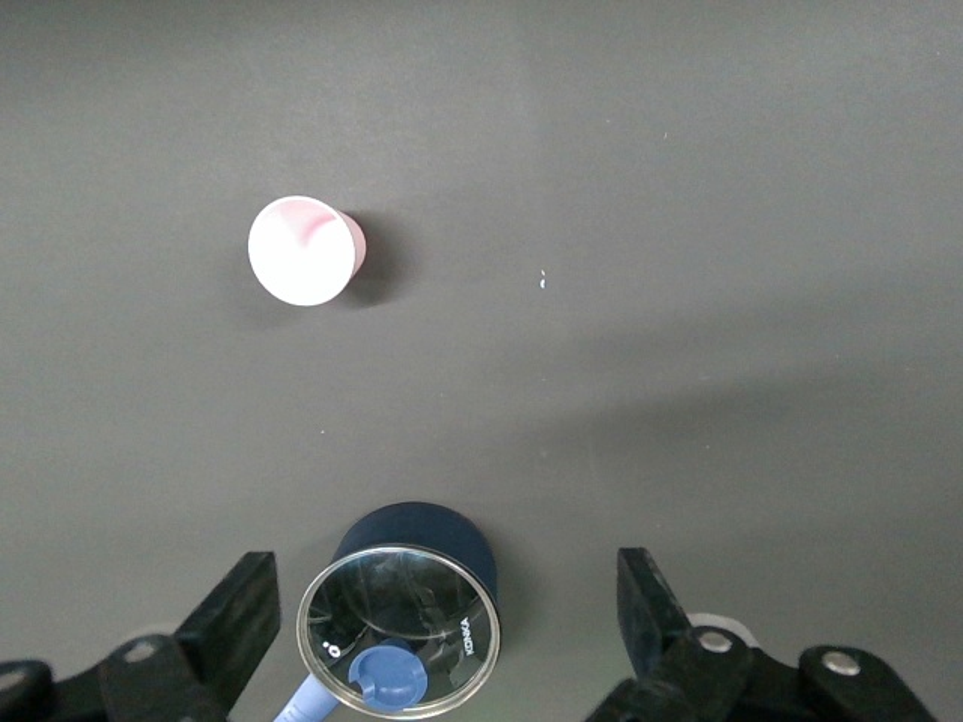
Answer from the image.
Distance and direction, both horizontal and vertical, from the gripper's aim to the cup seen at (306, 247), in m?
=> 0.139 metres to the left, 0.133 metres up
Ignoring left-right and up-down, how far ahead of the fingers along the approach axis is the cup seen at (306, 247), in m?
=> approx. 0.330 metres
